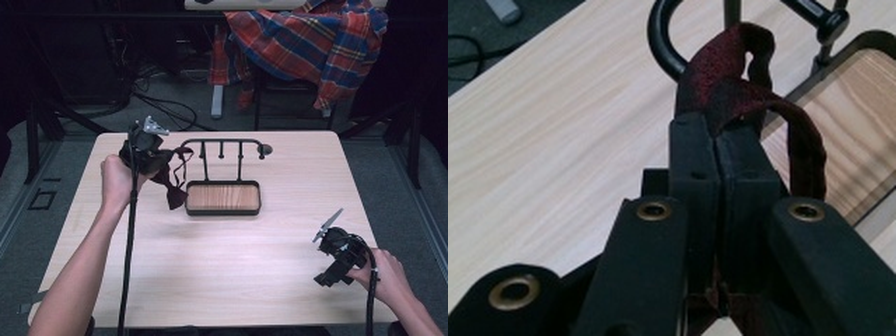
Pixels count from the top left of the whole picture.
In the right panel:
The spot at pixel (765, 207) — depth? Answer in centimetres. 8.5 centimetres
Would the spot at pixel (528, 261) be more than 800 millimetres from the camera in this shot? no
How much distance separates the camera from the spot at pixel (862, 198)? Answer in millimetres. 290 millimetres
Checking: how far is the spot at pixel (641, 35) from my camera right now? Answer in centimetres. 39.5 centimetres
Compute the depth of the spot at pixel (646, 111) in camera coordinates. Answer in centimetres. 35.9 centimetres
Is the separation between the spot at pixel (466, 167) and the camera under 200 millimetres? no
